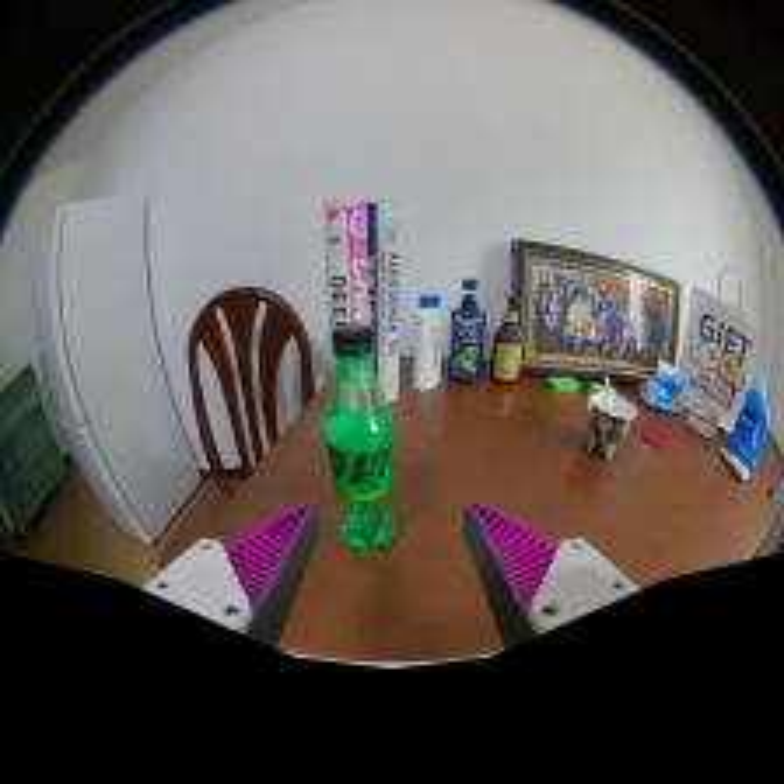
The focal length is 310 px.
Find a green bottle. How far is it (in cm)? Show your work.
Pixel: (358, 421)
Opposite edges: (325, 443), (391, 434)
Span in the image = √((391 − 325)² + (443 − 434)²) = 67 px
Real span ≈ 5.5 cm
Distance = focal length × real span ÷ span in the image = 310 × 5.5 ÷ 67 = 25.4 cm
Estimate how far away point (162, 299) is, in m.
0.921
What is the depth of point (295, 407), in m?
1.038
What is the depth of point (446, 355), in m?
0.845
